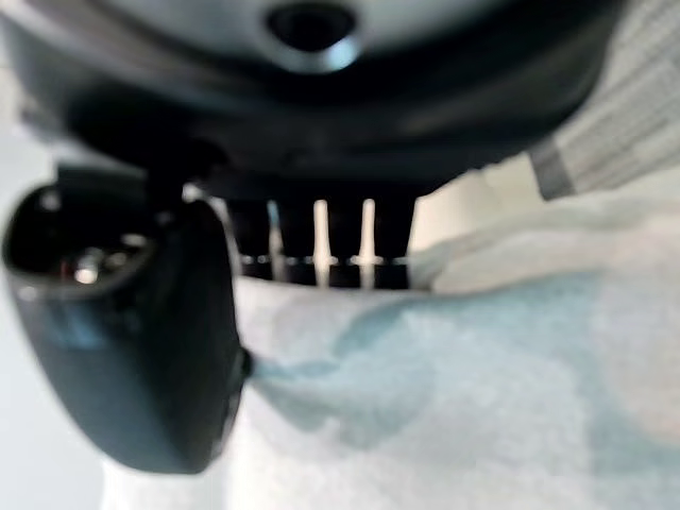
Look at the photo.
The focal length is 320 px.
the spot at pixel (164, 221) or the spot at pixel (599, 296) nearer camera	The spot at pixel (164, 221).
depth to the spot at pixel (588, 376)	11.7 centimetres.
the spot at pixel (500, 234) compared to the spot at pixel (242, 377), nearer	The spot at pixel (242, 377).
